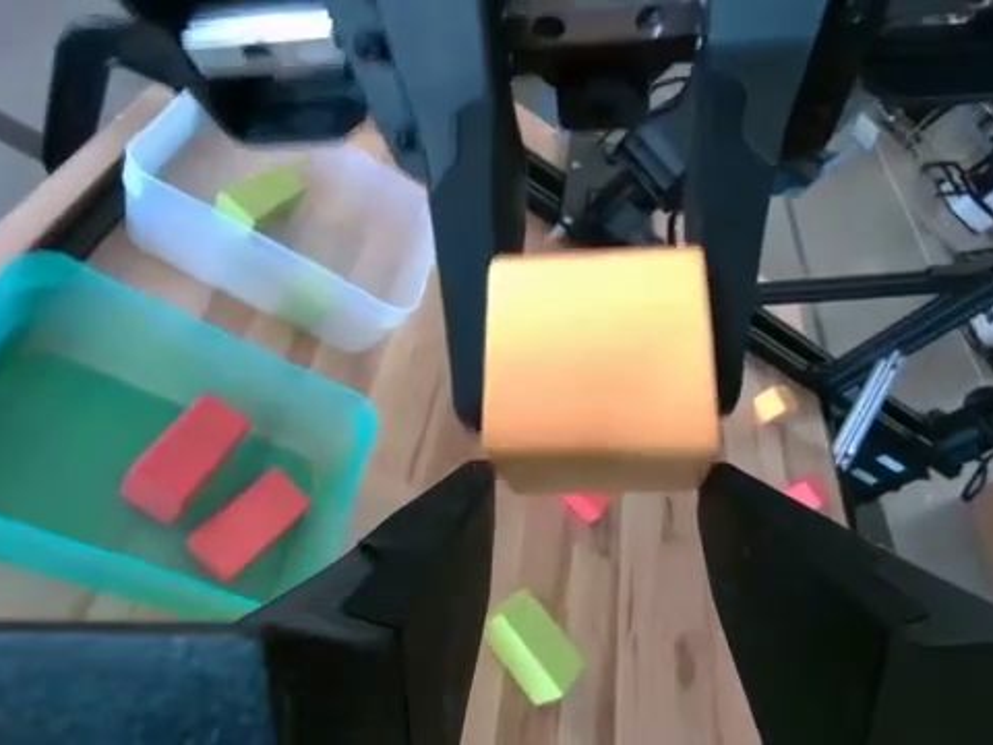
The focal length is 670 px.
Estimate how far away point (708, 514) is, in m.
0.100
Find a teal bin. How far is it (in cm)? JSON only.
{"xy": [71, 363], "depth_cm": 35.5}
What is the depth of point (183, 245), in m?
0.408
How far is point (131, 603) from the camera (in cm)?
31.7
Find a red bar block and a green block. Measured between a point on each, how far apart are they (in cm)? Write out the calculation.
Red bar block: pixel (195, 443), depth ≈ 34.2 cm
Green block: pixel (538, 654), depth ≈ 39.5 cm
Gap across the image ≈ 21.8 cm
Depth gap = 39.5 - 34.2 = 5.3 cm
Straight-line distance = √(gap across the image² + depth gap²) = √(21.8² + 5.3²) = 22.4 cm
